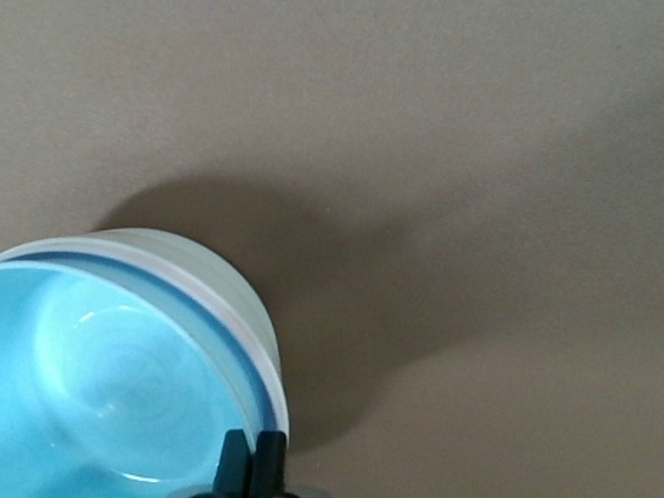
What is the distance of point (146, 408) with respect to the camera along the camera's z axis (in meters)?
0.201

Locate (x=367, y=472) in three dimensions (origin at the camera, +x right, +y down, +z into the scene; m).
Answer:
(0.014, 0.089, 0.220)

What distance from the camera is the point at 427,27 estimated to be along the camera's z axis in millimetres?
167

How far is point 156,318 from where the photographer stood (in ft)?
0.629

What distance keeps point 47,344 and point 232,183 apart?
91 mm

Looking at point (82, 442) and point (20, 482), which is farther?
point (82, 442)

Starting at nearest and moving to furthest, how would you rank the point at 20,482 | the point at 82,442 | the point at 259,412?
1. the point at 259,412
2. the point at 20,482
3. the point at 82,442

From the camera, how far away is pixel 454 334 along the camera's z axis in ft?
0.646

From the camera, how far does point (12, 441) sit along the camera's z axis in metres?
0.183

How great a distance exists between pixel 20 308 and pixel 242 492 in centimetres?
11.0

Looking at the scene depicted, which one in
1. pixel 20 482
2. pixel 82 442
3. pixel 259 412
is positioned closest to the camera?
pixel 259 412

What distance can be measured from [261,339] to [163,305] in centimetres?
3.2

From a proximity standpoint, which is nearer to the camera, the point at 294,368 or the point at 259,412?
the point at 259,412

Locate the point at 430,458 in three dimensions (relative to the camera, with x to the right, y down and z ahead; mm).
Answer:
(38, 81, 214)

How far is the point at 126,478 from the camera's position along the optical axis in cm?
20.5

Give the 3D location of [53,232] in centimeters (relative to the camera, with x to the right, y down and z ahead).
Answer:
(-10.4, -0.6, 19.9)

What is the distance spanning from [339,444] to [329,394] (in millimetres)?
23

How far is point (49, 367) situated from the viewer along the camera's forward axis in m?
0.197

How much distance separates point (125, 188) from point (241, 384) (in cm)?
8.6

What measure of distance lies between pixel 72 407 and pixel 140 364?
0.033 meters

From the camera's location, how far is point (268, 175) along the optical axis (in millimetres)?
186

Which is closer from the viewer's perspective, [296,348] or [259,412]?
[259,412]

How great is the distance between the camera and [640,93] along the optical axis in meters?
0.168
